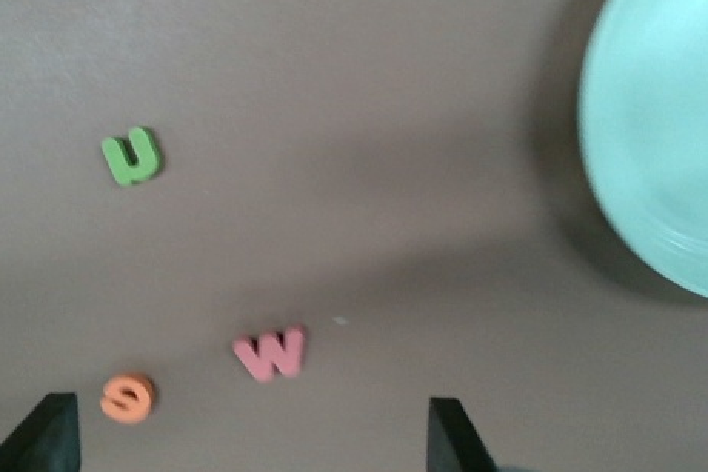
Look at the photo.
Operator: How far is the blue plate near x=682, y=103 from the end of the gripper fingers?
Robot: 248 millimeters.
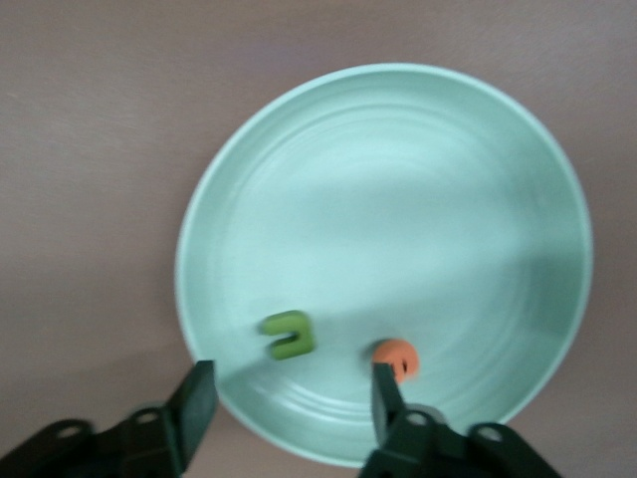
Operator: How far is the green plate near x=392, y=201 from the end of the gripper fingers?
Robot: 99 millimeters.
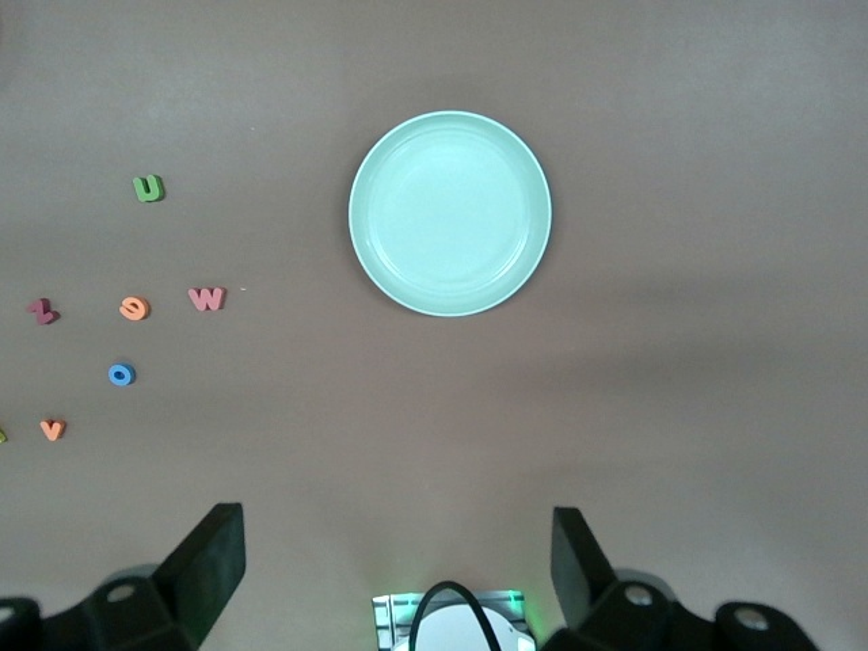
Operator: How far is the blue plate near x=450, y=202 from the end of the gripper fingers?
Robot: 413 millimeters.
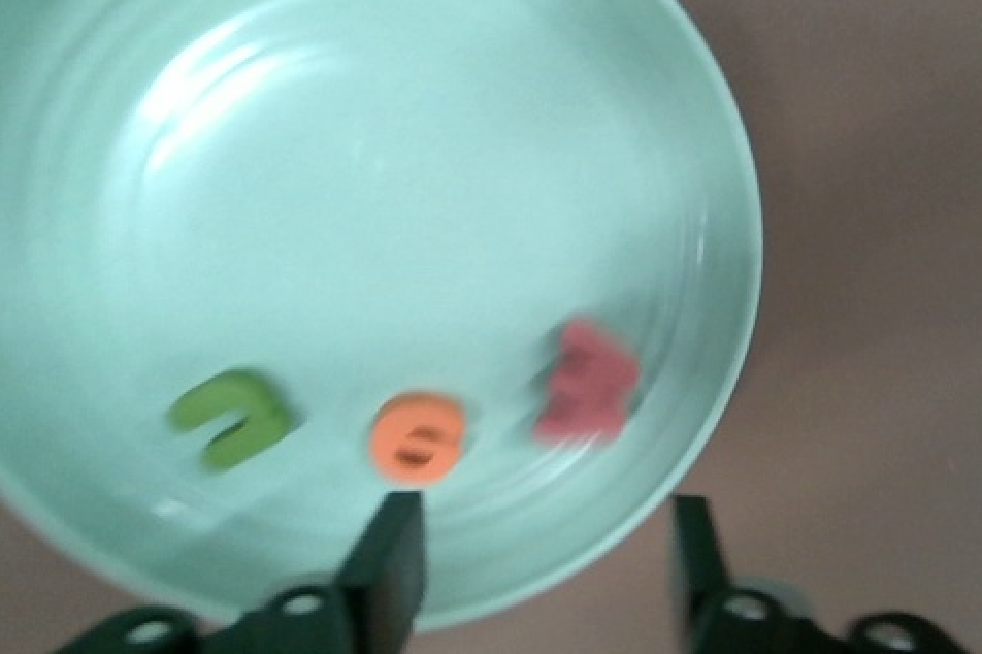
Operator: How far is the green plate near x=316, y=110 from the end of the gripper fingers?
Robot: 120 millimeters.
